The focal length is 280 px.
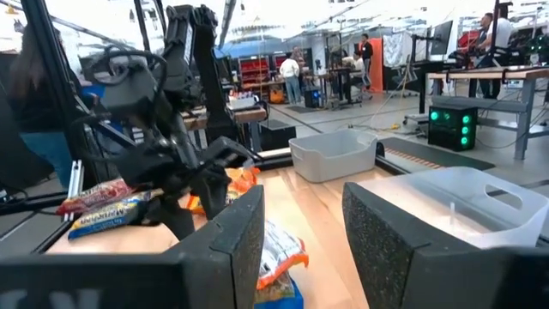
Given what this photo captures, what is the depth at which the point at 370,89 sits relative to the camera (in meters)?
6.08

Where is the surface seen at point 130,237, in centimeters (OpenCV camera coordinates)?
(-26.0, 15.2, 50.5)

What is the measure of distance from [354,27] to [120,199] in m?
6.07

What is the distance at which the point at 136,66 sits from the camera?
1.109ft

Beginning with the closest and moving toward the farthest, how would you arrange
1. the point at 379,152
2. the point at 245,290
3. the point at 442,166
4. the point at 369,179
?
the point at 245,290, the point at 369,179, the point at 379,152, the point at 442,166

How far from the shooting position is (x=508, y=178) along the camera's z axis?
2334 mm

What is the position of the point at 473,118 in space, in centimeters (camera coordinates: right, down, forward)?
(218.2, -39.1, 301.5)

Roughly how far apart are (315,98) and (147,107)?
19.517ft

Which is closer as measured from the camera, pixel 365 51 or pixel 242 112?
pixel 242 112

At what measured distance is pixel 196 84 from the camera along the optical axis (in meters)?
0.44

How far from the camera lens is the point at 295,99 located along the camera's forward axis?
19.800ft

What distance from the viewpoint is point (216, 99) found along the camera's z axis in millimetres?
684

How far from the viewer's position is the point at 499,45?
3187mm

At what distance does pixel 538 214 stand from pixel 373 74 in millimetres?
6151

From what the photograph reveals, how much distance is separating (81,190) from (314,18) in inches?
226.98

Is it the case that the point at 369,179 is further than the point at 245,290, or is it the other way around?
the point at 369,179

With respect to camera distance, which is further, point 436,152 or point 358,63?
point 358,63

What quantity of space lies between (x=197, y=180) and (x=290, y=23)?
5.80m

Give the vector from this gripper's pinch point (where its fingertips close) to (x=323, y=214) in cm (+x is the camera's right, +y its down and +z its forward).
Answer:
(8.1, 9.1, 39.8)

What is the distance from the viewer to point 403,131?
4100 millimetres

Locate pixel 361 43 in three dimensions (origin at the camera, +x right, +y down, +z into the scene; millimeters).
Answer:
(1793, -2247, 5644)

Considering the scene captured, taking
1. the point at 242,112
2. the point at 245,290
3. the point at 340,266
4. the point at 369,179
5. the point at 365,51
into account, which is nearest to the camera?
the point at 245,290

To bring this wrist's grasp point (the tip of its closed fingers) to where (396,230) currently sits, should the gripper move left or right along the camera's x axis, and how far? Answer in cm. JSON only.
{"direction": "right", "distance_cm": 2.0}

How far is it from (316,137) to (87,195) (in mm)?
555

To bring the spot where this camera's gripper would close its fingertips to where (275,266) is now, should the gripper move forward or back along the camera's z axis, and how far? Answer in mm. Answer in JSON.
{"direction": "forward", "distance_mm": 188}

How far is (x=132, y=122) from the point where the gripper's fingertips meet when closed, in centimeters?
29.1

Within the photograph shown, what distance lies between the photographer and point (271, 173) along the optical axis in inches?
28.95
